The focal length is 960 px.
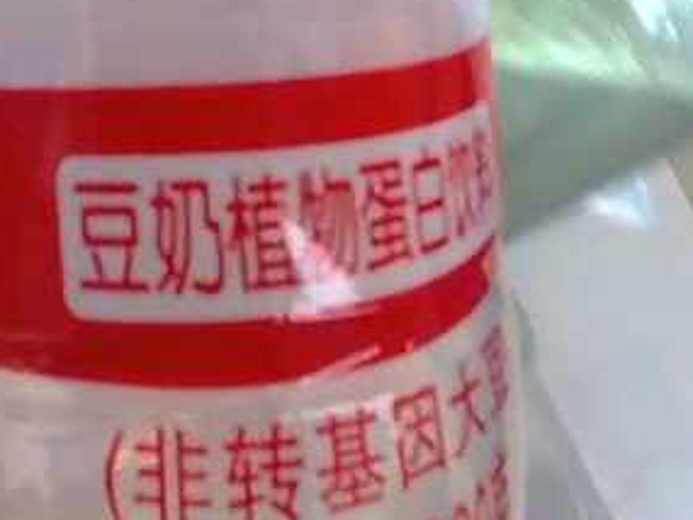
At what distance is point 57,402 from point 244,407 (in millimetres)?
11

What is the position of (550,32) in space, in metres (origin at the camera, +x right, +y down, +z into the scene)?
(0.061, -0.070, 0.303)

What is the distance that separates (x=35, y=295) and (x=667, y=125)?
32.9 cm

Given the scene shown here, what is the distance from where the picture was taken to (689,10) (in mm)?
285

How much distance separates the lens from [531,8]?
11.75 inches

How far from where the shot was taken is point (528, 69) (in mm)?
318

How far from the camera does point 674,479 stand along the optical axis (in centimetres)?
58.8

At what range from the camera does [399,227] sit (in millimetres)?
63

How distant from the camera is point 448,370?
67 millimetres

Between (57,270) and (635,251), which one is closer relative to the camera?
(57,270)

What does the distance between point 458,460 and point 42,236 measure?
0.103 feet

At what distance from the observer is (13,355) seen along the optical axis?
58mm

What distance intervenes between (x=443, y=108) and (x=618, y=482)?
1.710ft

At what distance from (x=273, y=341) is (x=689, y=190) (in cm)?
89.1

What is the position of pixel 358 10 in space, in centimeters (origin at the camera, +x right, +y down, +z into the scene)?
(0.1, -1.6, 6.1)

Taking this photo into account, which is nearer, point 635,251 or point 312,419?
point 312,419

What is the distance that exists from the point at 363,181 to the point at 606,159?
331 mm

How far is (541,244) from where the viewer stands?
62.7 centimetres

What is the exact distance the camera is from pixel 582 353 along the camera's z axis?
0.594m

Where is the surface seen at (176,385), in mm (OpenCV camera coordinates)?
(-10, 7, 57)
